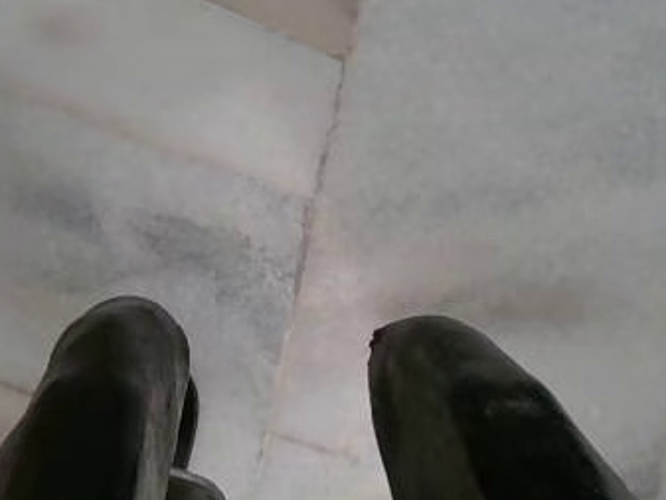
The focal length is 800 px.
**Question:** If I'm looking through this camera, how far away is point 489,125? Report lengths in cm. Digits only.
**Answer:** 70.4

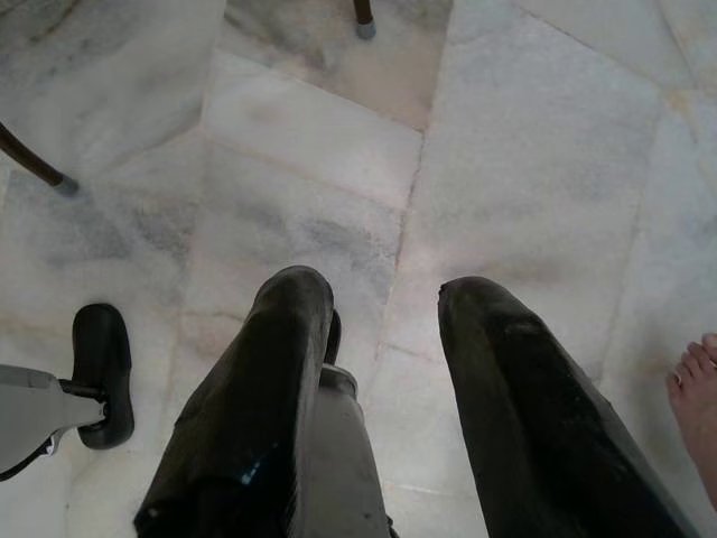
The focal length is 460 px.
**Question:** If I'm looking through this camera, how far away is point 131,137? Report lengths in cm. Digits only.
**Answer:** 65.9

